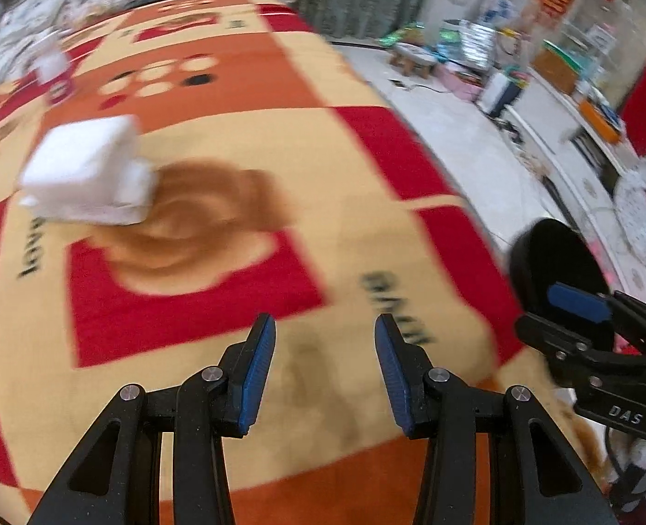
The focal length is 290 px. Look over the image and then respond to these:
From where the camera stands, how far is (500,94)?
1.25 metres

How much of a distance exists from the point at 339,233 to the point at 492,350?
128mm

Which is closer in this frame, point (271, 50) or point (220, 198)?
point (220, 198)

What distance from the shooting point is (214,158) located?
0.627 feet

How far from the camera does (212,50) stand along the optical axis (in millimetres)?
285

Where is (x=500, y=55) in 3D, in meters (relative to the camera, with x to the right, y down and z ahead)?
(1.155, -1.331, 1.203)

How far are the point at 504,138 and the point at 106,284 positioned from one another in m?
1.79

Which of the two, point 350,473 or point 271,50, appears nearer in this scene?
point 350,473

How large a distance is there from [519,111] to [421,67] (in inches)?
25.86

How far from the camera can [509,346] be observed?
0.528ft

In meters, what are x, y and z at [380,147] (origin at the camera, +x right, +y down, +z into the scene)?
(0.050, -0.098, 0.228)

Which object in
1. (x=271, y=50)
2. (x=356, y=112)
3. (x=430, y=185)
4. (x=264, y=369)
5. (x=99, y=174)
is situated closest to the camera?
(x=264, y=369)

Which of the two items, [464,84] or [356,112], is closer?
[356,112]

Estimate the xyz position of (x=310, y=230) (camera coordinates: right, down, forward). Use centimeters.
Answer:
(-0.8, -2.0, 17.6)

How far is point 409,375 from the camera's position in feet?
0.26

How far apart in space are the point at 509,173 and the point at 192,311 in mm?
1469

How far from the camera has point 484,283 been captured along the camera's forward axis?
0.595ft

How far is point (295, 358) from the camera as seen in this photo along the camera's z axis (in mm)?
139

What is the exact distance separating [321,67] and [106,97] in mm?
264

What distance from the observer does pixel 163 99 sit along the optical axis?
21.8 centimetres

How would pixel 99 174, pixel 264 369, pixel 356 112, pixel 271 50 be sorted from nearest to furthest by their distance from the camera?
pixel 264 369 → pixel 99 174 → pixel 356 112 → pixel 271 50

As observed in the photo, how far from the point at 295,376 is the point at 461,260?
0.450ft

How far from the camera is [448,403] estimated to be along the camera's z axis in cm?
6.4
